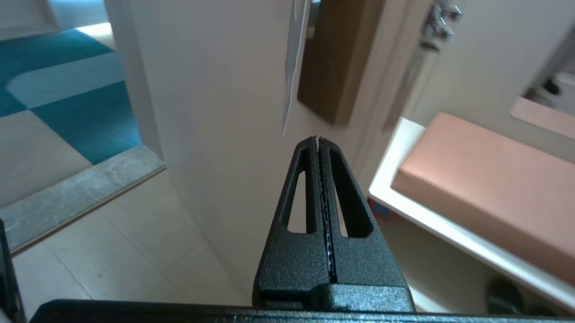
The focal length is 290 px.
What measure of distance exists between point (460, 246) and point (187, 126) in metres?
0.803

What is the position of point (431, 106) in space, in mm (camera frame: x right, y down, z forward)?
(534, -212, 1085)

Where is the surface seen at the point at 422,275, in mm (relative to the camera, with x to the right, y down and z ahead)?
(490, 415, 1057)

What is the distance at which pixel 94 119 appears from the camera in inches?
63.41

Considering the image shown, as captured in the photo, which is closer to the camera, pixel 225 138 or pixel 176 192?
pixel 225 138

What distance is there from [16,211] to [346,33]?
4.766 feet

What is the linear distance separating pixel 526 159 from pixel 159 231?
4.283ft

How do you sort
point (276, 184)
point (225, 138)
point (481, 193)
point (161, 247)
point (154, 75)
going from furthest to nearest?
point (161, 247), point (154, 75), point (481, 193), point (225, 138), point (276, 184)

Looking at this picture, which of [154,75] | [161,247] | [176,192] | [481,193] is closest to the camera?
[481,193]

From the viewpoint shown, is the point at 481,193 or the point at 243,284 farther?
the point at 243,284

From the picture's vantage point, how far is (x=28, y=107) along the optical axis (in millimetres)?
1632

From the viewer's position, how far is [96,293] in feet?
3.161

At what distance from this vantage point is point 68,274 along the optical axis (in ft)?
3.274

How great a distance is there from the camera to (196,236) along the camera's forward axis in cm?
114.9

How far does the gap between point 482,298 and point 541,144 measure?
555 millimetres

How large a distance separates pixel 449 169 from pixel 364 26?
691mm

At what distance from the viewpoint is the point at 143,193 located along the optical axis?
127.9 cm

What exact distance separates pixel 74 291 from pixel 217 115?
0.850 m

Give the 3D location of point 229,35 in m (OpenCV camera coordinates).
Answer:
(-0.097, -0.206, 0.464)

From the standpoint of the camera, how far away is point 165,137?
1.108 m

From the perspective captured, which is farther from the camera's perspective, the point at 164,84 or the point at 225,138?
the point at 164,84

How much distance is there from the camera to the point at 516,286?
3.339 ft

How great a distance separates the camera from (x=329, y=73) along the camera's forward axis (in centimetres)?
30.4
